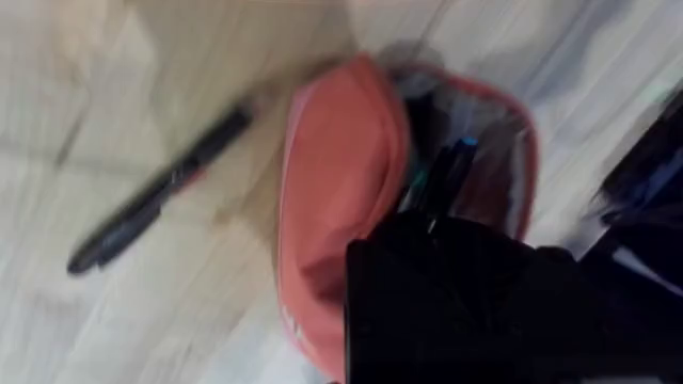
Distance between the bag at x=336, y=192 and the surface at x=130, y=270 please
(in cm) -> 13.8 cm.
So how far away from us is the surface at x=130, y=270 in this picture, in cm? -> 22.7 cm.
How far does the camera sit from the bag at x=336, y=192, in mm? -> 175 mm.
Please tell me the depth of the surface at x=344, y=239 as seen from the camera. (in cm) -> 18.0 cm.
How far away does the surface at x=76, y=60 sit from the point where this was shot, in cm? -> 16.8 cm.
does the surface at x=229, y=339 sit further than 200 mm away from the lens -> Yes.
